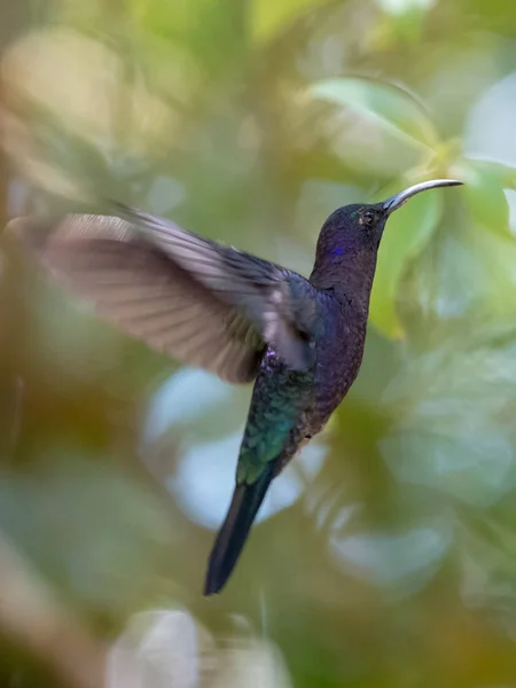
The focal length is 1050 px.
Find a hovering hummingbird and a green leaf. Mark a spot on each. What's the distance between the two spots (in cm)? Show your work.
Hovering hummingbird: pixel (233, 323), depth ≈ 31.5 cm
Green leaf: pixel (400, 253), depth ≈ 32.6 cm
Difference across the image ≈ 5.6 cm
Depth difference = 32.6 - 31.5 = 1.1 cm
Straight-line distance = √(difference across the image² + depth difference²) = √(5.6² + 1.1²) = 5.7 cm
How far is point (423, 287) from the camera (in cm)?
43.2
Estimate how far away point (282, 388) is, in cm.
32.4
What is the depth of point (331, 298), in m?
0.31
